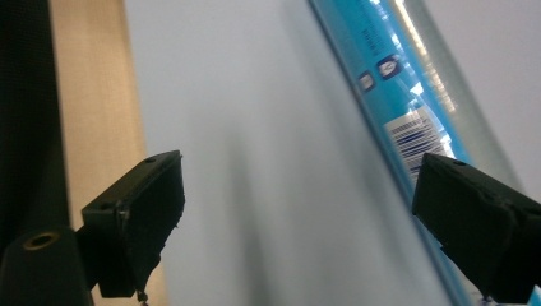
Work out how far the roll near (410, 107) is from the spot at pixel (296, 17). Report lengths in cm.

Roughly 11.3 centimetres in a straight line.

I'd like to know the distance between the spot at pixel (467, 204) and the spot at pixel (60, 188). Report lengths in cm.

They're about 21.9 centimetres apart.

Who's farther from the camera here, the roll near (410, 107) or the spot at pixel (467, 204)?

It would be the roll near (410, 107).

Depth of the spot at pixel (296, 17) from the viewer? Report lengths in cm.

Approximately 21.4 centimetres.

